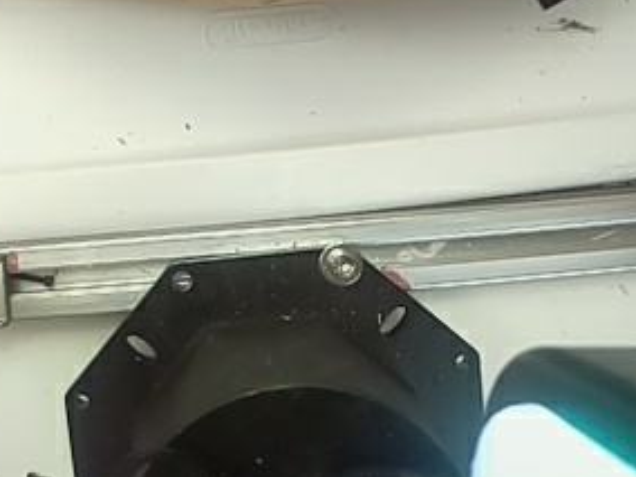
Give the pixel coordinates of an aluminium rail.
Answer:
(509, 242)

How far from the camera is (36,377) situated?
282mm

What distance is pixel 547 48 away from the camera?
29.3cm

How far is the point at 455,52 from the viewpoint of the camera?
28.8 cm

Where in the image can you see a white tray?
[285, 83]

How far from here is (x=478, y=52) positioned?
0.289 metres

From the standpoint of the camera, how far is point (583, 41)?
29.5 cm

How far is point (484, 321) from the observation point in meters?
0.299

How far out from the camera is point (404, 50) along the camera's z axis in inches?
11.22
